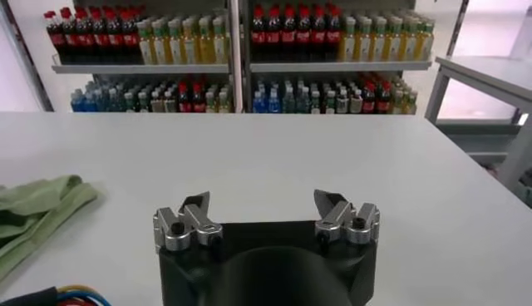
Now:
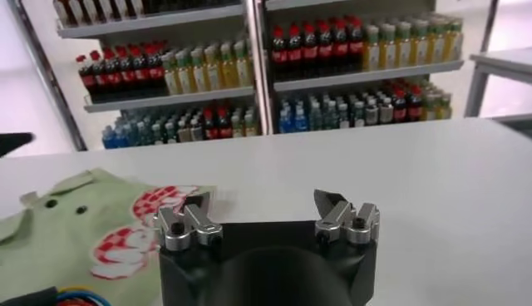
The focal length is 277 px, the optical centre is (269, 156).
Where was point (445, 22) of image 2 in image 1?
[418, 22]
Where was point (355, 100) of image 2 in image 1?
[328, 88]
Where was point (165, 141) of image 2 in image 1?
[138, 111]
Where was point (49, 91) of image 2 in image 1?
[15, 45]
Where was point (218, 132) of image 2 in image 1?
[191, 107]
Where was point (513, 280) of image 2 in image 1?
[390, 248]
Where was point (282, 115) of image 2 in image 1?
[256, 96]
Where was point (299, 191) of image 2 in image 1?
[241, 166]
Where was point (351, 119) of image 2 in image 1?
[322, 106]
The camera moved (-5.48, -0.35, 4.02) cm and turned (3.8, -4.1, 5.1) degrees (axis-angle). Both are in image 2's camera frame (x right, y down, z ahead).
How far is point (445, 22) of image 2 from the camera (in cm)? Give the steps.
Match in image 1: (418, 22)
Lens distortion: small
With the camera's turn undone = (418, 22) rotated by (-3.8, 4.1, -5.1) degrees = (427, 26)
Disparity in x = 427 - 445 = -18 px
Pixels from centre = 427 - 269 = 158 px
Depth = (focal length · move right - pixels from centre · move ahead) / disparity = (277 · (-5.48) - 158 · 4.02) / (-18) = (-1517.96 - 635.16) / (-18) = -2153.12 / (-18) = 119.6 cm
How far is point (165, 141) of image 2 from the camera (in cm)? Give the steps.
Match in image 1: (138, 111)
Lens distortion: small
With the camera's turn undone = (138, 111) rotated by (-3.8, 4.1, -5.1) degrees = (160, 141)
Disparity in x = 160 - 165 = -5 px, too small to triangulate
Estimated depth ≈ 152.5 cm
